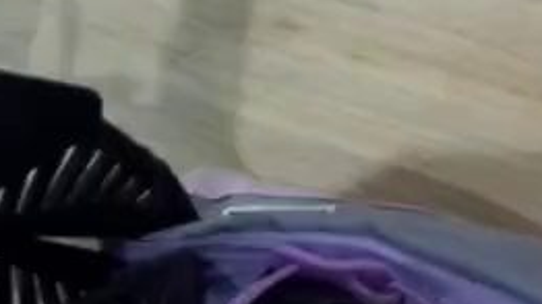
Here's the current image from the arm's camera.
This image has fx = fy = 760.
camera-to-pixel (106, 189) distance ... 20cm
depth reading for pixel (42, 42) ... 33cm
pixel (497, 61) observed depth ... 29cm
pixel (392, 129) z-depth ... 29cm
